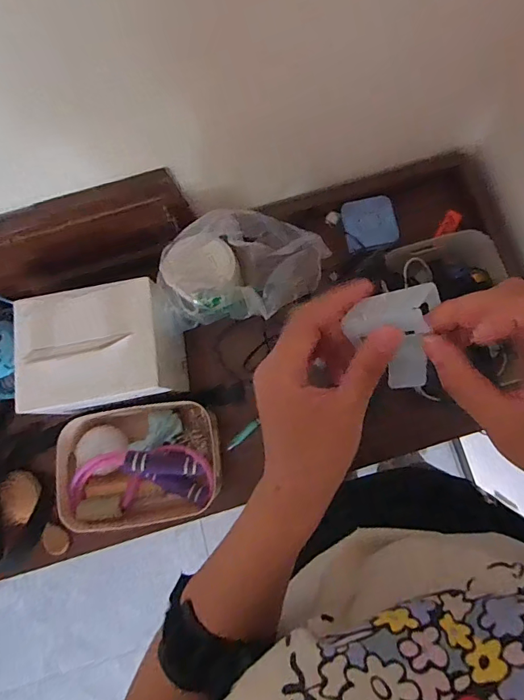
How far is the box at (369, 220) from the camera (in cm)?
68.5
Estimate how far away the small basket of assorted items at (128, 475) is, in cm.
58.7
